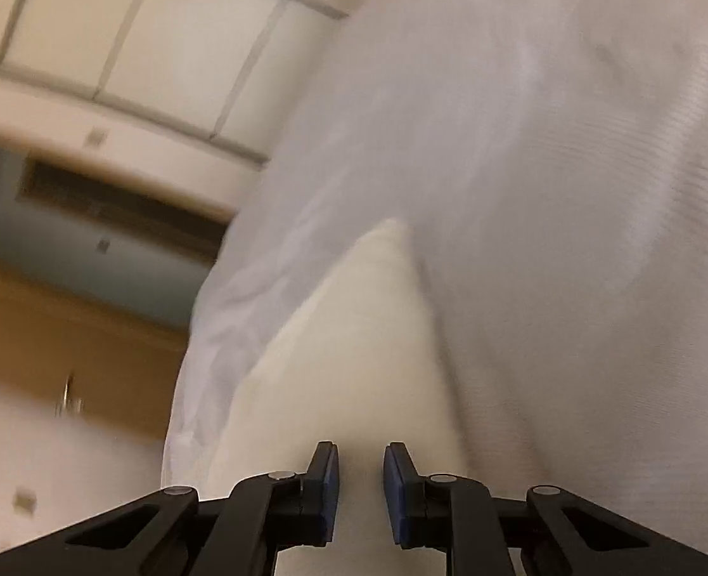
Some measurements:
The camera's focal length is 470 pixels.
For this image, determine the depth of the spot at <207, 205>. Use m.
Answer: 2.360 m or so.
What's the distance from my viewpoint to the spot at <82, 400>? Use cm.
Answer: Estimated at 189.6 cm.
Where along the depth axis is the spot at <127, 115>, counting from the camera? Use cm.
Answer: About 202.5 cm from the camera.
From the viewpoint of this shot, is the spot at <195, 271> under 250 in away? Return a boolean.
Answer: true
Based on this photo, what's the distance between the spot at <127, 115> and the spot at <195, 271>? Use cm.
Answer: Estimated: 193.6 cm.
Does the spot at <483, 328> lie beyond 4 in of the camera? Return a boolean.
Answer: true
